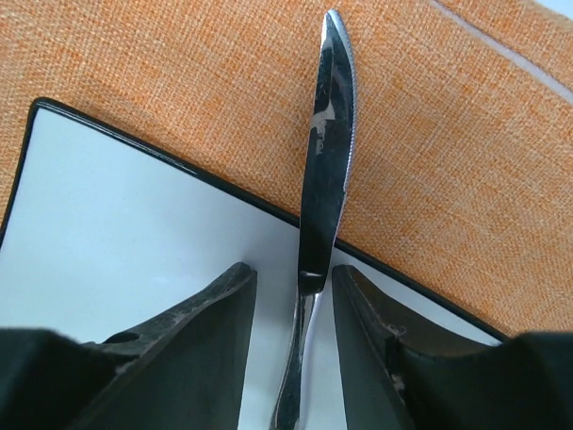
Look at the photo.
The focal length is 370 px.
How far must I push the gripper forward so the fingertips line up with the shiny silver knife? Give it in mm.

30

Is the shiny silver knife leftwards compared to the claw? (yes/no)

No.

